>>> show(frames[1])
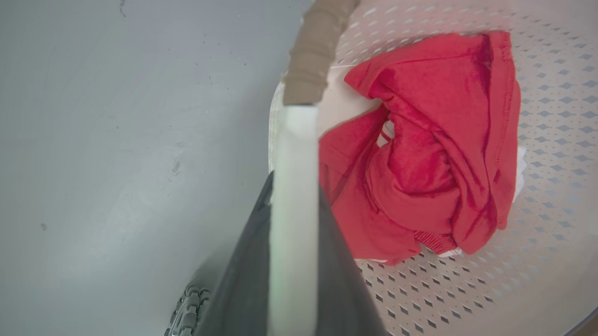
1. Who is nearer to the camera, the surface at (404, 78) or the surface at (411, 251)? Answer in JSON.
{"value": "surface at (404, 78)"}
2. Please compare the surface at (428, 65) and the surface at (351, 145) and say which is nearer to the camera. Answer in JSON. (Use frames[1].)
{"value": "surface at (428, 65)"}
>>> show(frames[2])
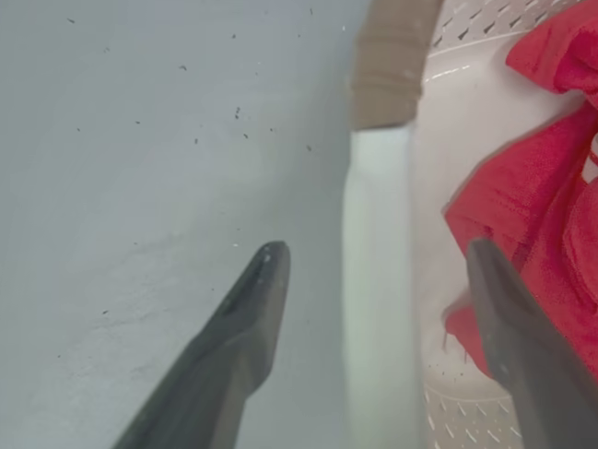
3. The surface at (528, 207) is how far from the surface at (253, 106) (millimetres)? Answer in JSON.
{"value_mm": 150}
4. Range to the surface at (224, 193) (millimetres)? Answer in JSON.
{"value_mm": 246}
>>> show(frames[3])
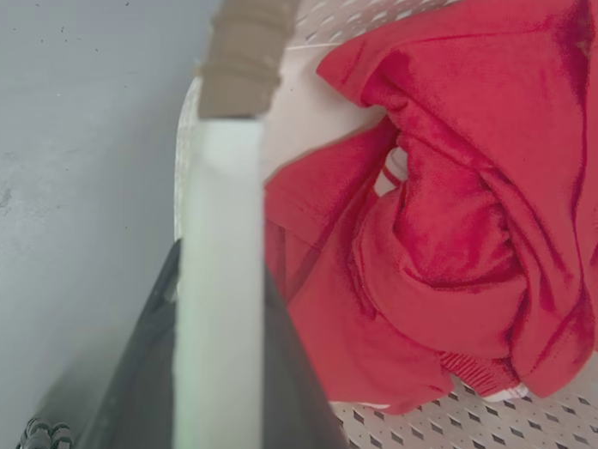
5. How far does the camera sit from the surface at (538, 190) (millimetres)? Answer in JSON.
{"value_mm": 214}
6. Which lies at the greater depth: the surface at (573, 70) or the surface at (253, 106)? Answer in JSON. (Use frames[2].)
{"value": "surface at (253, 106)"}
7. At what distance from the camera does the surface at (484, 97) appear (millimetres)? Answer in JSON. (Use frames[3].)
{"value_mm": 206}
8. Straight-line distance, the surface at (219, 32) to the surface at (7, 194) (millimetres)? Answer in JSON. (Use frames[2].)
{"value_mm": 138}
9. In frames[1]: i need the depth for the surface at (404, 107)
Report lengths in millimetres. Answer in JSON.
{"value_mm": 191}
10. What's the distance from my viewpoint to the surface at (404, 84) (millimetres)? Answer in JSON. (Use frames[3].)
{"value_mm": 206}
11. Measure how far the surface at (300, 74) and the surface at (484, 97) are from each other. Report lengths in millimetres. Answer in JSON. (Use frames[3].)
{"value_mm": 92}
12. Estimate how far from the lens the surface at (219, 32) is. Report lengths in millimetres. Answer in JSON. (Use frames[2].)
{"value_mm": 241}
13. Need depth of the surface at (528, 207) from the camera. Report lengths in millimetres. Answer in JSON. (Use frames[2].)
{"value_mm": 207}
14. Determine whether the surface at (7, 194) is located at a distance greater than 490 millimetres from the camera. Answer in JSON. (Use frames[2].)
{"value": false}
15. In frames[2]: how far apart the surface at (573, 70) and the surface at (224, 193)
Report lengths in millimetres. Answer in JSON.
{"value_mm": 179}
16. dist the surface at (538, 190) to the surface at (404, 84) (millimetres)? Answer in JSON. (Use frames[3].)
{"value_mm": 80}
